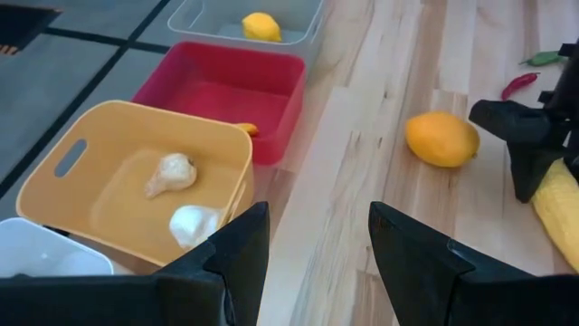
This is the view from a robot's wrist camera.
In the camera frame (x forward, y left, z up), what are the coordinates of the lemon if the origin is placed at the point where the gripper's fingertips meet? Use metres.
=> (0.313, 0.055, 0.222)
